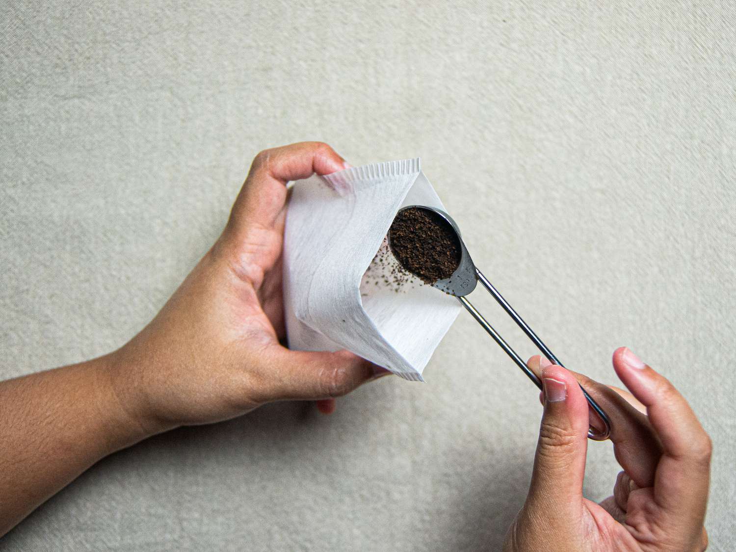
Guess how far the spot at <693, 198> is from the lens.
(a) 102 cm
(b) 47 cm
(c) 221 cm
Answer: b
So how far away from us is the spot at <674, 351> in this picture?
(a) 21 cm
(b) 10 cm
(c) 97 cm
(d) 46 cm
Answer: d
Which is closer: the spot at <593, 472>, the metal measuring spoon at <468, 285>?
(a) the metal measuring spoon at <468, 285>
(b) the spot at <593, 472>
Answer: a
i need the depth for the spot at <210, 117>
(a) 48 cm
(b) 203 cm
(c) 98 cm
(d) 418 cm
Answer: a
